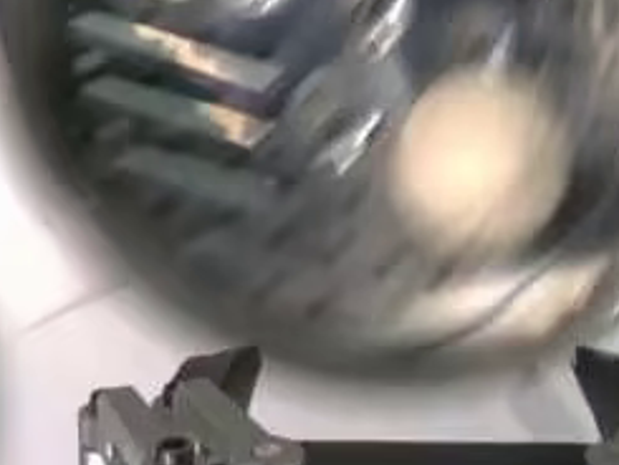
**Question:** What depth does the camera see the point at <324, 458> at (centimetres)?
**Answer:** roughly 16 cm

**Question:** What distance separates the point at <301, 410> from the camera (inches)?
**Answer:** roughly 20 in

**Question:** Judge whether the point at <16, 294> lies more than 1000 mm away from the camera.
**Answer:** no

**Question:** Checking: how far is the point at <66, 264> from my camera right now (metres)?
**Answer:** roughly 0.48 m

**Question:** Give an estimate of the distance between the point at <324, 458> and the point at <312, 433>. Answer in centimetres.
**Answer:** roughly 35 cm

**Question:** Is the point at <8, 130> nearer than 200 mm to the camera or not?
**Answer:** no

